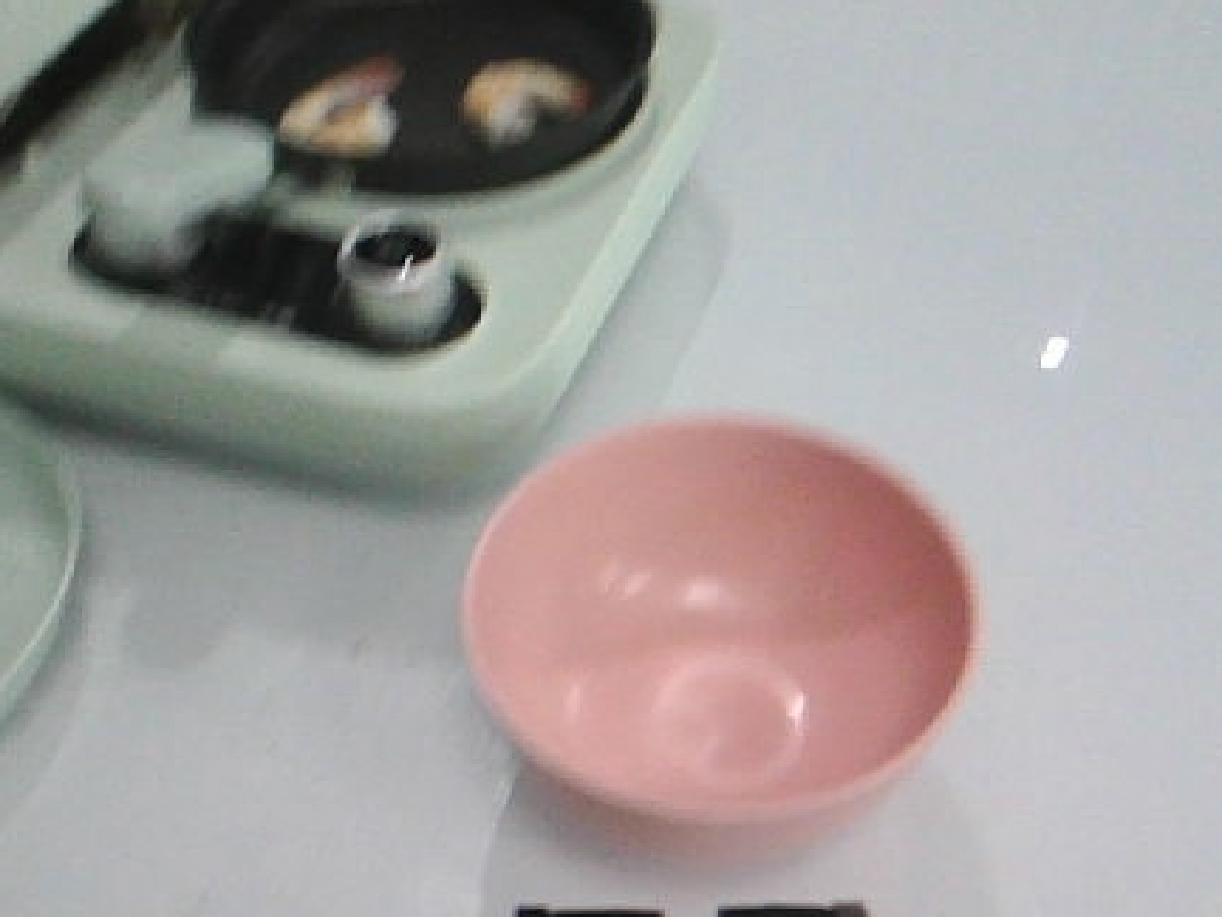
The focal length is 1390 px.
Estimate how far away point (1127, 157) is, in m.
0.615
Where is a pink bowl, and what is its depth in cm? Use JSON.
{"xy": [719, 612], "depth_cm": 42.0}
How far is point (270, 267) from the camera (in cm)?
44.0
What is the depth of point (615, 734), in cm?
40.4
